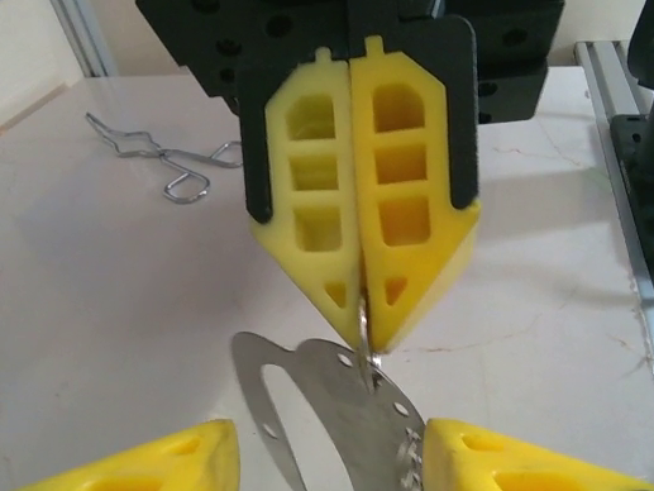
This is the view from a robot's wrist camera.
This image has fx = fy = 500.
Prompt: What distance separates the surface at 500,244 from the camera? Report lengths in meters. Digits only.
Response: 0.363

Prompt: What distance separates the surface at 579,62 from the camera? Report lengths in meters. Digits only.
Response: 0.585

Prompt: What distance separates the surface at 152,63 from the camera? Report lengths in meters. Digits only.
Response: 0.815

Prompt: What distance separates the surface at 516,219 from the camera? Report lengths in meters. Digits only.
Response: 0.381

